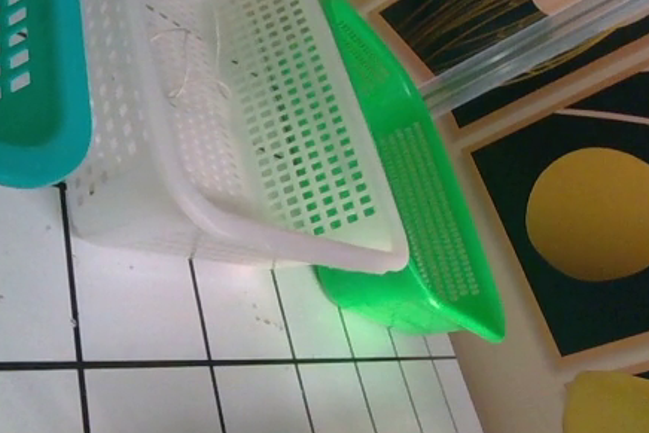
Horizontal move in the image needed to bring the white basket located at (x=231, y=152) to the green basket located at (x=433, y=296): right.
In image terms, the vertical direction the green basket located at (x=433, y=296) must move to reach the white basket located at (x=231, y=152) is up.
